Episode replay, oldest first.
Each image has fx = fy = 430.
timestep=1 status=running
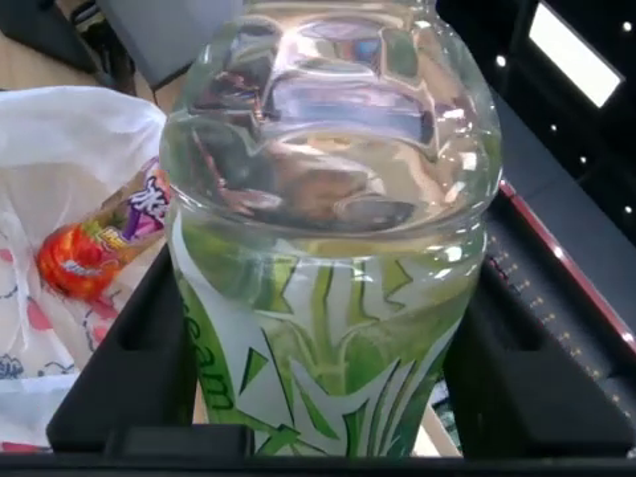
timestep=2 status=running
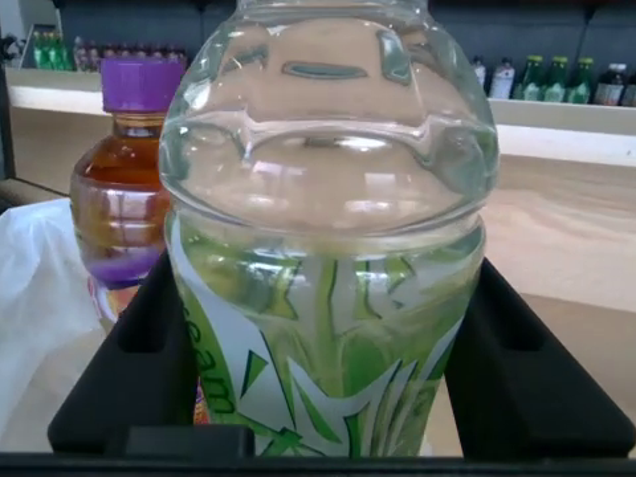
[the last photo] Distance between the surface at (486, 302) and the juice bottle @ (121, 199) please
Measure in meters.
The vector from the surface at (486, 302) to the juice bottle @ (121, 199) has a length of 0.124 meters.

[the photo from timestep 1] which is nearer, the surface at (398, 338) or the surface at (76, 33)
The surface at (398, 338) and the surface at (76, 33) differ in depth, and the closer of them is the surface at (398, 338).

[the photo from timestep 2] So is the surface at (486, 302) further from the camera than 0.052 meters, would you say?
yes

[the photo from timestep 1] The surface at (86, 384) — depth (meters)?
The z-distance from the camera to the surface at (86, 384) is 0.068 meters.

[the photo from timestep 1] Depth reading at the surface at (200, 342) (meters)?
The camera sees the surface at (200, 342) at a depth of 0.083 meters.

